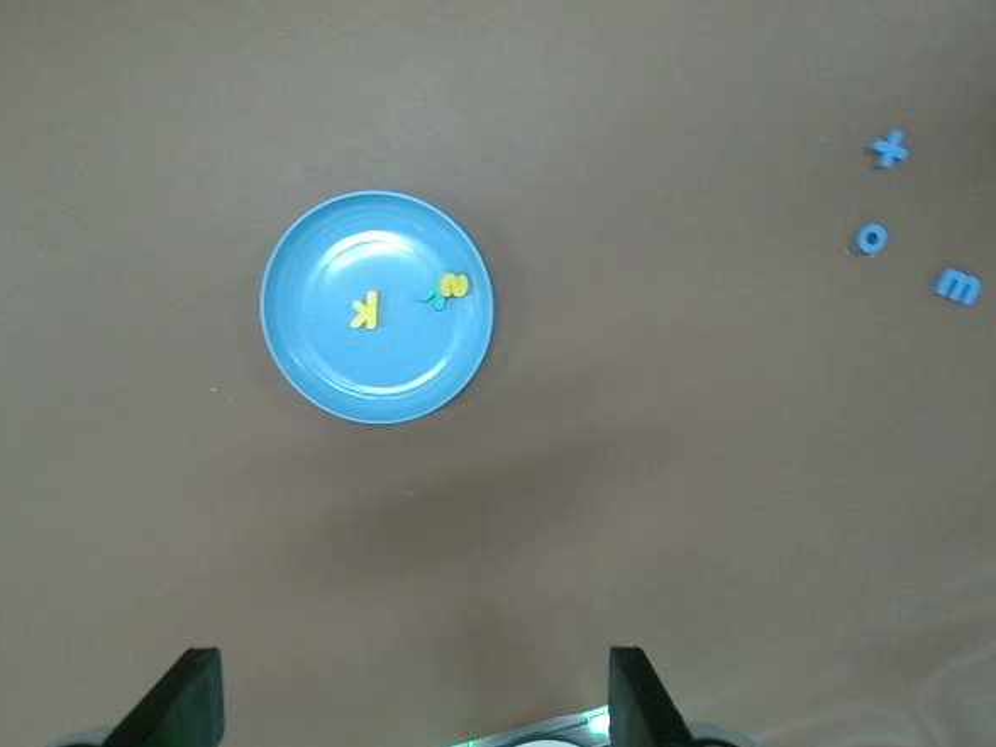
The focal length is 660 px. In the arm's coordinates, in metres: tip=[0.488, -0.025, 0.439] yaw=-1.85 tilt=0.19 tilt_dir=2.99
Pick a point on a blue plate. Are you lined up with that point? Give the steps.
Blue plate: pixel (378, 307)
Spot straight below the gripper: (434, 349)
Offset right in the image ≈ -0.048 m
Offset up in the image ≈ 0.038 m
Image right, in the arm's axes = (cos(yaw), sin(yaw)) = (cos(-1.85), sin(-1.85)) = (-0.276, -0.961)
Image up, in the arm's axes = (-sin(yaw), cos(yaw)) = (0.961, -0.276)
Move = offset right × image right + offset up × image up = -0.048 × (-0.276, -0.961) + 0.038 × (0.961, -0.276) = (0.050, 0.036) m
New position = tip + move = (0.488, -0.025) + (0.050, 0.036) = (0.538, 0.011) m
Distance to move = √(0.050² + 0.036²) = 0.062 m
Lined up (within 0.02 m)? 0.062 ≥ 0.02, so no
